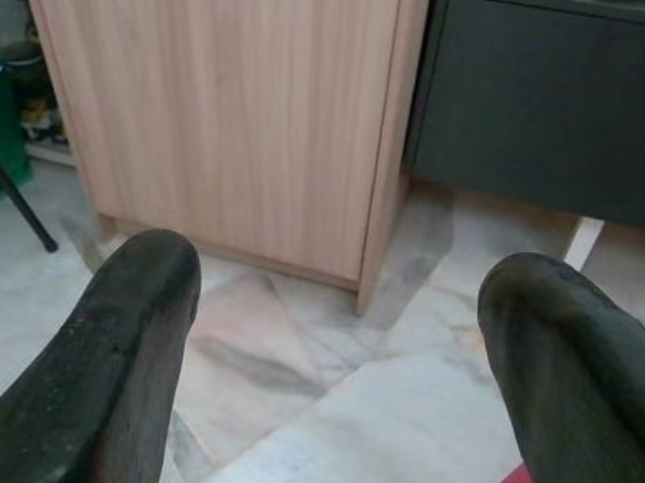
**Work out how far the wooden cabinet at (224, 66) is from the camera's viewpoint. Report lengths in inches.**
32.2 in

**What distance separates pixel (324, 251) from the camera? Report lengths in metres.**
0.983 m

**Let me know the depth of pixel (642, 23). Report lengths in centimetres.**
79.2 cm

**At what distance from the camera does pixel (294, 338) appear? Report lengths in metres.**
1.008 m

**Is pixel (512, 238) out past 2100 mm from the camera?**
no

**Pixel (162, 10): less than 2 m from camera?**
yes

